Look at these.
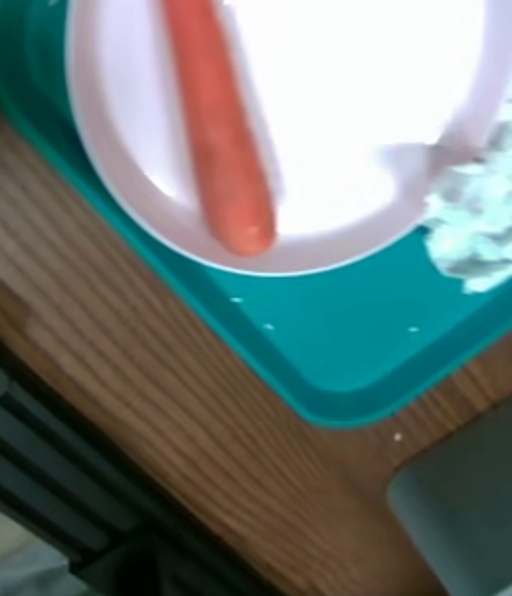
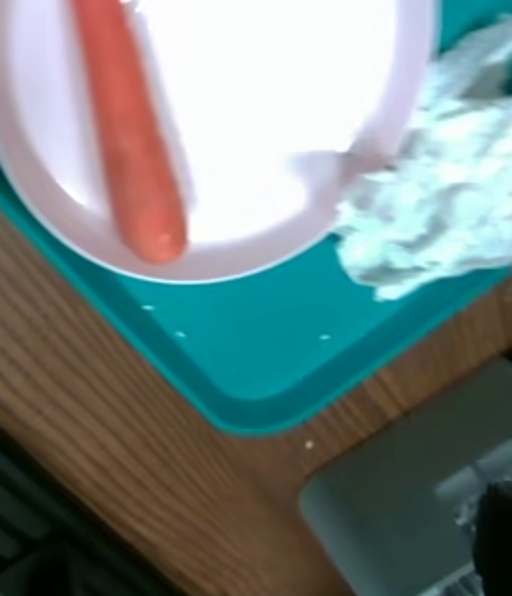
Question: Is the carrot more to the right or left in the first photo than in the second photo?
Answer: right

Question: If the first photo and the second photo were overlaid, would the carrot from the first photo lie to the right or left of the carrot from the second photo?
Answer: right

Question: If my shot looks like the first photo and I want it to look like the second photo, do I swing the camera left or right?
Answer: right

